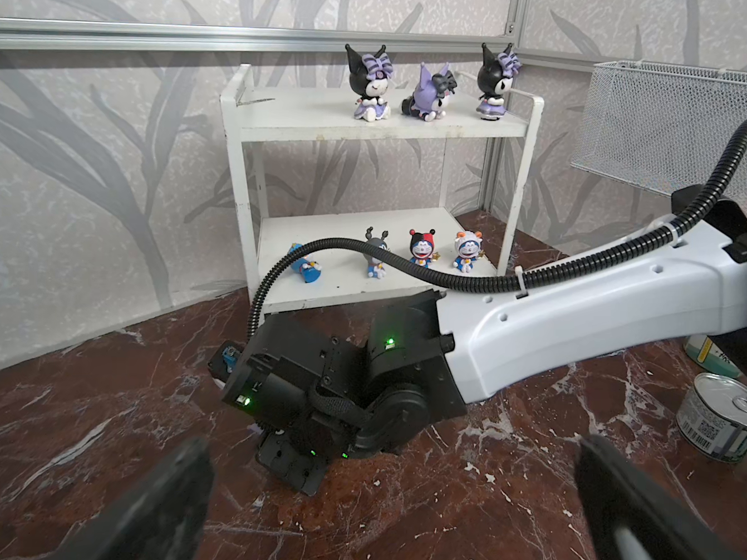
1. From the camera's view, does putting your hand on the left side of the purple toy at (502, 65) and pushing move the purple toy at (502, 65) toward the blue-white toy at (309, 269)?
No.
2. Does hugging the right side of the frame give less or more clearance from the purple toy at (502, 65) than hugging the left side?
Less.
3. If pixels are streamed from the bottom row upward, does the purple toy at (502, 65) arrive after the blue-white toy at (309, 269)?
Yes.
